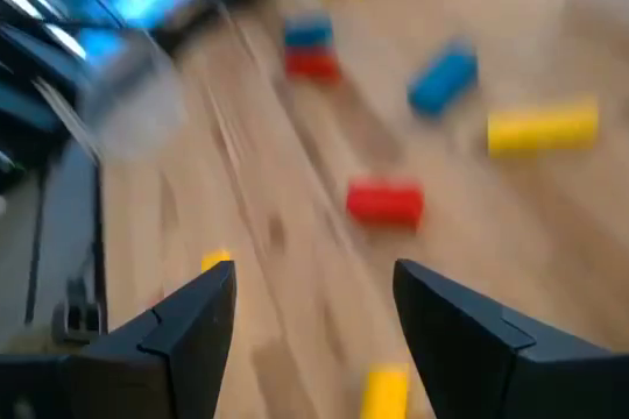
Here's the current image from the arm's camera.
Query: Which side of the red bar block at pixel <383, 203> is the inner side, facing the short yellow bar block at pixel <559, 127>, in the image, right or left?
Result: right
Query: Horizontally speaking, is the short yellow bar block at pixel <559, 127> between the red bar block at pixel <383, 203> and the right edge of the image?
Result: yes
